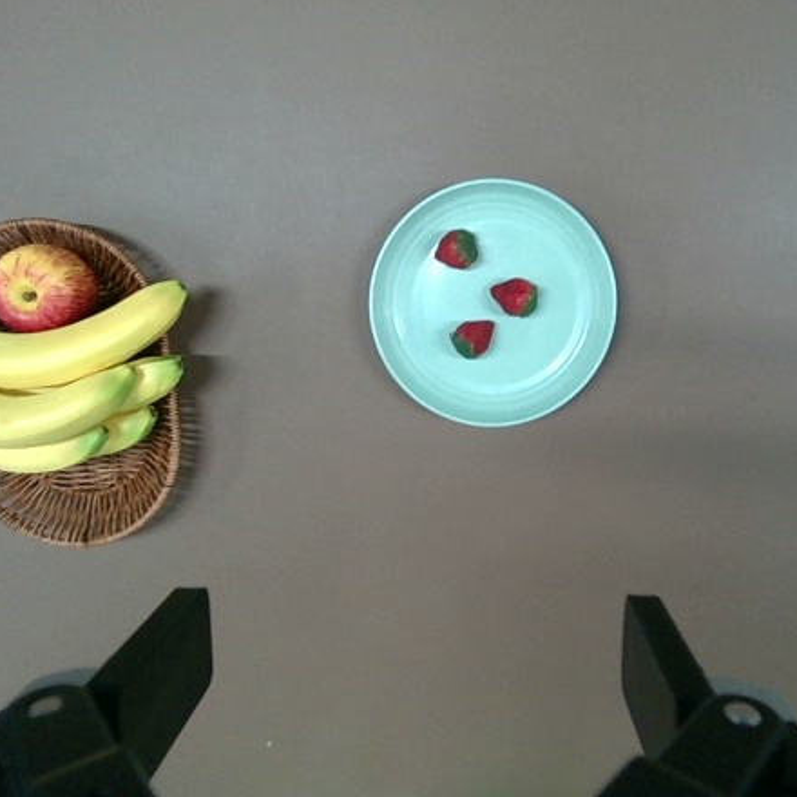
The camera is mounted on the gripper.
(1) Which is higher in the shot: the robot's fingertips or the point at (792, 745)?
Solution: The robot's fingertips are higher in the shot.
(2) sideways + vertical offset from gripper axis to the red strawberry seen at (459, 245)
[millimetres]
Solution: You'd move 7 millimetres to the right and 125 millimetres up.
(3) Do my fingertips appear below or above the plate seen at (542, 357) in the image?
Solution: In the image, the fingertips are below the plate seen at (542, 357).
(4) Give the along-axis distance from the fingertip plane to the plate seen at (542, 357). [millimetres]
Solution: 425 millimetres or so.
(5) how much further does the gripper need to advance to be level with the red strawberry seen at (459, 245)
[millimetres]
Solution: 396 millimetres ahead.
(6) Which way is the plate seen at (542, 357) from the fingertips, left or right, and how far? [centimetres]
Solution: From here, 7.6 centimetres to the right.
